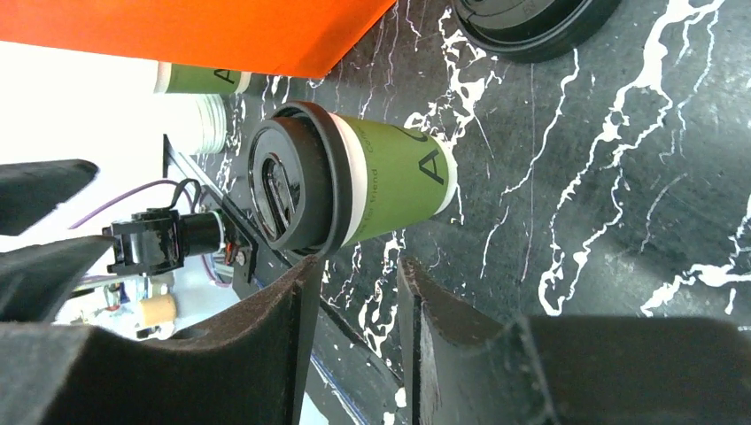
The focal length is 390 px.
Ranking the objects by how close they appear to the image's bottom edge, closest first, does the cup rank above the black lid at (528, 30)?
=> yes
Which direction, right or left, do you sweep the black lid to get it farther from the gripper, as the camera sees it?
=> right
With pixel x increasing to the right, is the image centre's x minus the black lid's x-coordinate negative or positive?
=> negative
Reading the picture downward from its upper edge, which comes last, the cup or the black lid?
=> the cup
